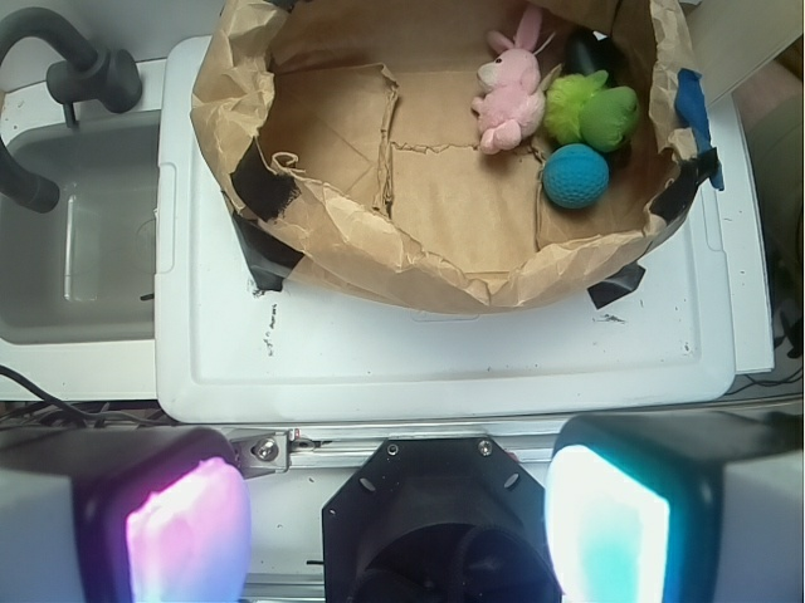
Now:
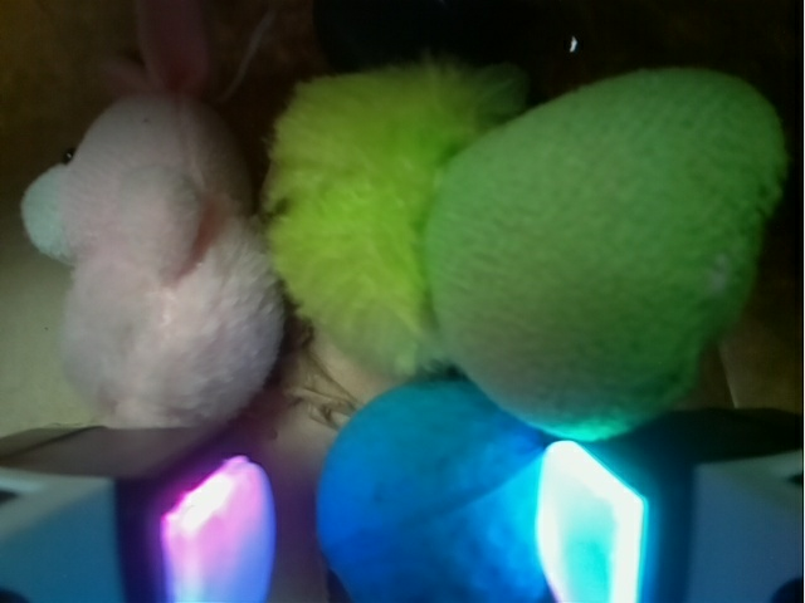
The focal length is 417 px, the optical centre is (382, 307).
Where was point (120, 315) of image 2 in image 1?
[515, 100]
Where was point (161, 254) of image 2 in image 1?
[529, 89]
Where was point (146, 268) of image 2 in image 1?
[525, 91]
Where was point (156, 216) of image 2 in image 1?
[529, 80]
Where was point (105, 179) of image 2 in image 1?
[515, 67]
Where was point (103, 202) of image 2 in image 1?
[514, 73]
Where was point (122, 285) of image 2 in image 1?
[517, 93]
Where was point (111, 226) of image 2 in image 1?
[516, 79]
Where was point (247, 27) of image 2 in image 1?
[545, 34]
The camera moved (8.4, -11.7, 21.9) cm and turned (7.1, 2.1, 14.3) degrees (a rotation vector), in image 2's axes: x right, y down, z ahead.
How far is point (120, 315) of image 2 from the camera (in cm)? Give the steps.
In image 1: (515, 100)
Lens distortion: too large to triangulate
Depth: about 6.0 cm
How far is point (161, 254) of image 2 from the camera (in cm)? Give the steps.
In image 1: (529, 89)
Lens distortion: too large to triangulate
Depth: about 6.0 cm
